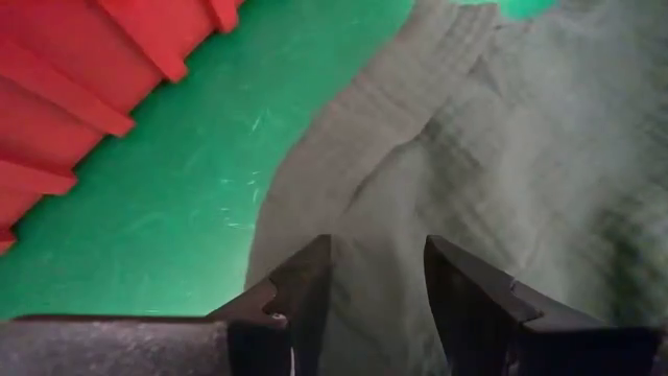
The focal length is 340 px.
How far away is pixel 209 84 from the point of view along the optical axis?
0.146 metres

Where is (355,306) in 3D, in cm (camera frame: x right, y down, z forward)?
(0.6, 4.0, 11.8)

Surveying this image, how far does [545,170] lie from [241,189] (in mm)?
124

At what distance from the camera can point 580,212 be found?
0.133 meters

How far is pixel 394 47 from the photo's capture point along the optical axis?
0.145 m

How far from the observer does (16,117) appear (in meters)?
0.096

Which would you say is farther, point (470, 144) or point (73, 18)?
point (470, 144)

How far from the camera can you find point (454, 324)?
0.265 ft

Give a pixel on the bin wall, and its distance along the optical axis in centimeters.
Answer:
(63, 115), 10.8 centimeters

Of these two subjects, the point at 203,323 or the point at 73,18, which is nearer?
the point at 203,323

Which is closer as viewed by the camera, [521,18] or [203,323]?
[203,323]

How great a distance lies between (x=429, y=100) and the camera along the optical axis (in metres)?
0.141

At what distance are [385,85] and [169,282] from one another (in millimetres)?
117

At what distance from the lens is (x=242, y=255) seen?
0.131 m

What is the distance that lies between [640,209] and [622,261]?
0.021m

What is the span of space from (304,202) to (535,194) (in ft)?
0.300

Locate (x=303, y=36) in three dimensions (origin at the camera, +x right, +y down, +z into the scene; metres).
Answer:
(-0.015, -0.070, 0.151)

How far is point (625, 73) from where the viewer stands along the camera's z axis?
0.467 feet
